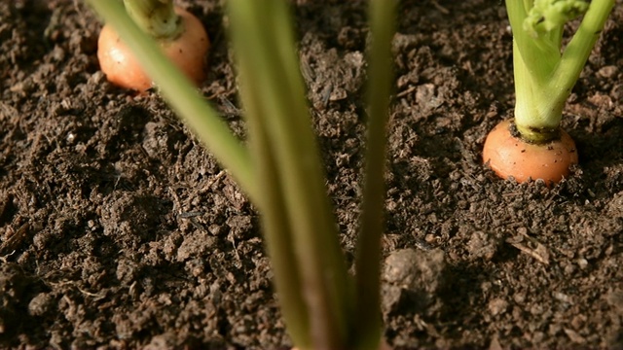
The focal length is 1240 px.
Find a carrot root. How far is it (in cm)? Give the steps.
Pixel: (170, 48)
Edges: (99, 64), (209, 45)
Apparent size = sqrt((209 - 99)^2 + (64 - 45)^2) = 112 px
Physical size: about 3.9 cm
Depth = focal length * physical size / apparent size = 1240 * 3.9 / 112 = 43.2 cm
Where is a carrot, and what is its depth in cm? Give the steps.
Pixel: (529, 156)
Edges: (484, 148), (576, 162)
Apparent size = sqrt((576 - 484)^2 + (162 - 148)^2) = 93 px
Physical size: about 2.9 cm
Depth = focal length * physical size / apparent size = 1240 * 2.9 / 93 = 38.7 cm
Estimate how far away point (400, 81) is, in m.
0.428
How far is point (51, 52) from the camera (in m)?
0.455
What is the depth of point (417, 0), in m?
0.465
